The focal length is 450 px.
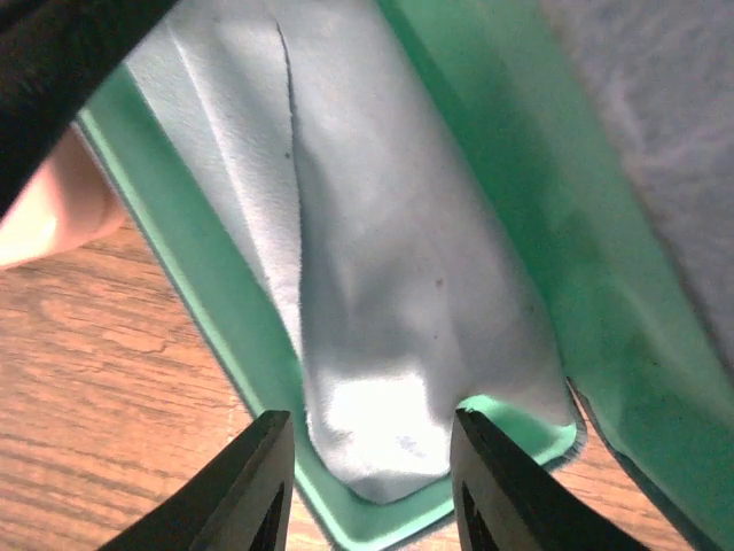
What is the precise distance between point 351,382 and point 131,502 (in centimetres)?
11.2

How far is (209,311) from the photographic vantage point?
3.93 inches

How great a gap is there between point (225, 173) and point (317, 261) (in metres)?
0.03

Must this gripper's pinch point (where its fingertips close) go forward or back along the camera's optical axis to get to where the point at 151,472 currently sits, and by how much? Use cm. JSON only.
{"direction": "forward", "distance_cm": 5.8}

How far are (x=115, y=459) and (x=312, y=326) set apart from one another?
0.10 m

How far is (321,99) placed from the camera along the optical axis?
98 mm

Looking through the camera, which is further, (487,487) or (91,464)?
(91,464)

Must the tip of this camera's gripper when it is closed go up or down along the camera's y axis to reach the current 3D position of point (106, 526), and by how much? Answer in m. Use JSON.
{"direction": "down", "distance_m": 0.059}

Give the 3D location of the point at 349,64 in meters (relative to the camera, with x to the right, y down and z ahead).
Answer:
(-0.003, -0.045, 0.096)

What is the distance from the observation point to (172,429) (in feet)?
0.48

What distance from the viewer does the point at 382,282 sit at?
0.337ft

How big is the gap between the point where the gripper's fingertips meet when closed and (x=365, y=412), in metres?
0.01

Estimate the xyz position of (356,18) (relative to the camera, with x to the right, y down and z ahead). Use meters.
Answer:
(-0.002, -0.054, 0.094)

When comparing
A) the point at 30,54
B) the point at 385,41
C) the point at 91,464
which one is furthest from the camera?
the point at 91,464

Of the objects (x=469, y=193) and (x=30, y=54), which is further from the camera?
(x=469, y=193)

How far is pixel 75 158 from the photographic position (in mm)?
107

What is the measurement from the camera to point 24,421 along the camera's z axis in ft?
0.53

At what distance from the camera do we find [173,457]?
15.0 centimetres

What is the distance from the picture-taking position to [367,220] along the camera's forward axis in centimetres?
10.1

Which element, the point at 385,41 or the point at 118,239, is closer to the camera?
the point at 385,41

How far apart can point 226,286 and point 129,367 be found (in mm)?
66

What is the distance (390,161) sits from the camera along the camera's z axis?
0.10 m

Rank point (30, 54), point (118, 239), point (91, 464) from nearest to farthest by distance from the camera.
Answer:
point (30, 54), point (118, 239), point (91, 464)

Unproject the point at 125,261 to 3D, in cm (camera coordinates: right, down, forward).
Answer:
(-7.3, -0.4, 13.6)

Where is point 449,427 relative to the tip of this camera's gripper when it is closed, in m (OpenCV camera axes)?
(0.018, 0.001, 0.008)

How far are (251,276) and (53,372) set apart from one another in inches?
3.75
